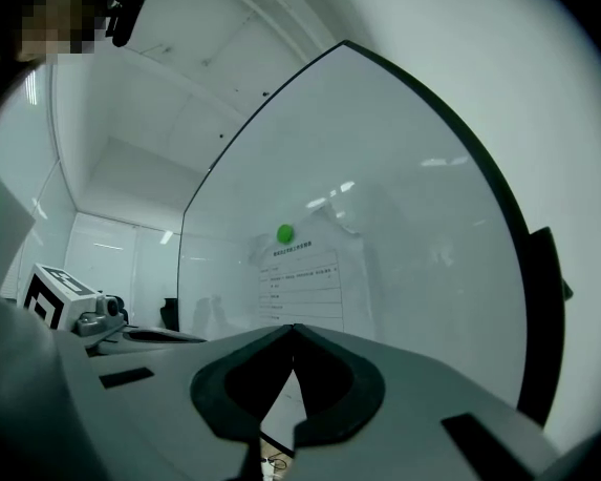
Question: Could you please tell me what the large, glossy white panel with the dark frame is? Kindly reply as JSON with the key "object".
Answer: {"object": "whiteboard"}

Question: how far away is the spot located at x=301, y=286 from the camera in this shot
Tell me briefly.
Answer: About 21 cm.

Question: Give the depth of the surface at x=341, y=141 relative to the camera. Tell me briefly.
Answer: Somewhere near 21 cm.

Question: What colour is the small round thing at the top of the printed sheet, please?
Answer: It is green.

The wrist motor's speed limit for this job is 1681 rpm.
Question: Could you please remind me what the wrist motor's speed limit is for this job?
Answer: 1681 rpm

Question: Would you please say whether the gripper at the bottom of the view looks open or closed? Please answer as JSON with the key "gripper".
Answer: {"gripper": "closed"}

